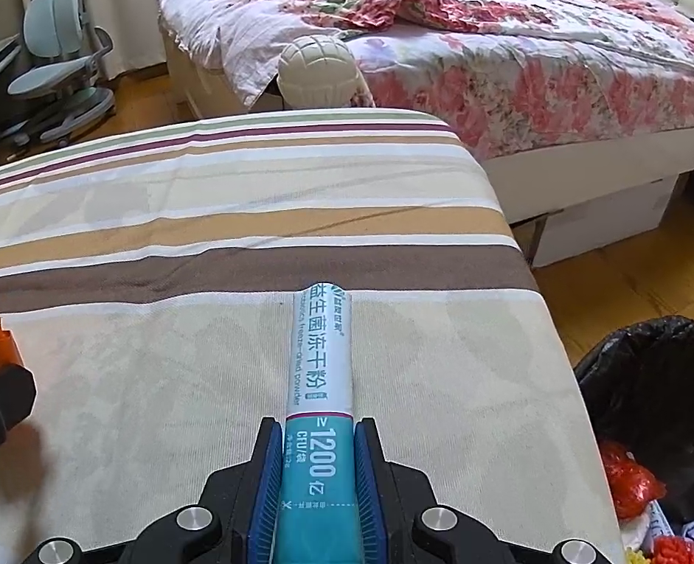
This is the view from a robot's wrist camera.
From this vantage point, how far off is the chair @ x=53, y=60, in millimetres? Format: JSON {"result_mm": 1820}
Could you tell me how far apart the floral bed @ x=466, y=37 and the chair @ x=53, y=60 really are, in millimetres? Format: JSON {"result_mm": 2258}
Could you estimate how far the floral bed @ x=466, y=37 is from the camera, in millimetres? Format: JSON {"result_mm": 584}
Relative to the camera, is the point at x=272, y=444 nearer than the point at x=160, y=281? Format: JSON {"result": true}
